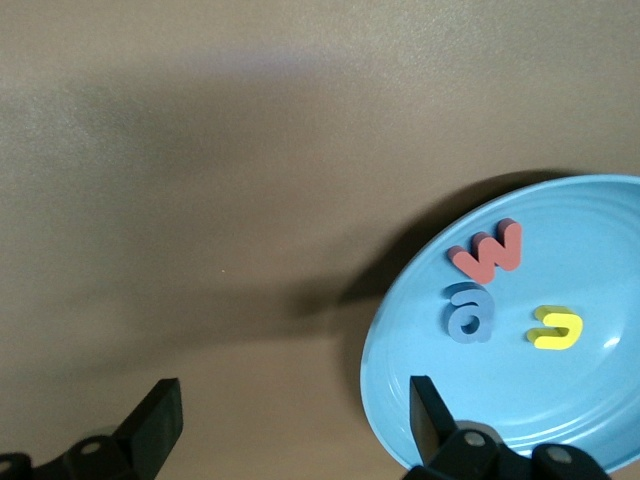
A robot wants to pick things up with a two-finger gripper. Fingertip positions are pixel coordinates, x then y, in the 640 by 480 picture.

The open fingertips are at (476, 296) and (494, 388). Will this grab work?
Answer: No

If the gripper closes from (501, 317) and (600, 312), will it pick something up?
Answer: Yes

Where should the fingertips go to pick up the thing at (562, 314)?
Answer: [[509, 322], [589, 323]]

